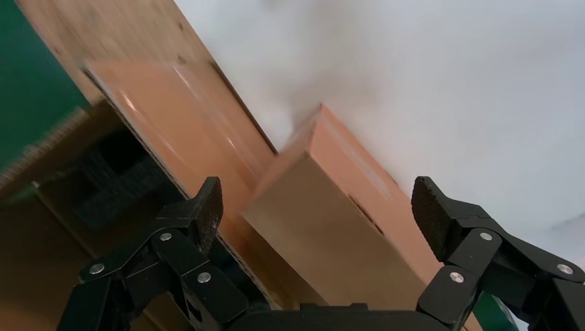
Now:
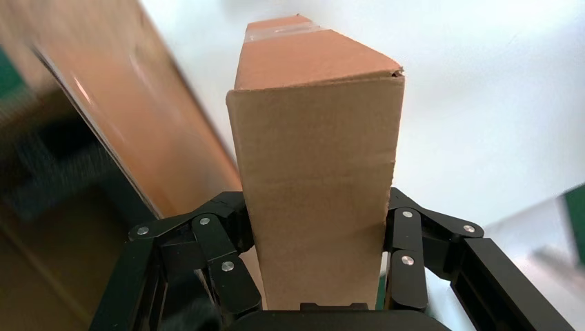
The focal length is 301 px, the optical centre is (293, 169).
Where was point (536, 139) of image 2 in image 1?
out of view
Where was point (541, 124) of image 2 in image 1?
out of view
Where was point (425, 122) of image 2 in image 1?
[500, 83]
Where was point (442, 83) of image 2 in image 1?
[522, 31]
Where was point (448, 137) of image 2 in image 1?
[531, 98]
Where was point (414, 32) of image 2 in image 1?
out of view
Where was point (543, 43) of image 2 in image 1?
out of view
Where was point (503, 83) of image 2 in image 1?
out of view
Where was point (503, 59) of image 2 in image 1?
out of view
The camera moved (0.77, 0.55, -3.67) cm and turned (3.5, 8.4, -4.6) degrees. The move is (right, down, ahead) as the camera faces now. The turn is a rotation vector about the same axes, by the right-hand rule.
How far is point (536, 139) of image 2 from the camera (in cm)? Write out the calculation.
Same point in image 1: out of view, so can't triangulate
Depth by eye ≈ 43.6 cm
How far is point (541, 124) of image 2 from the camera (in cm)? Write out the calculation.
Same point in image 1: out of view, so can't triangulate
Depth by eye ≈ 42.9 cm
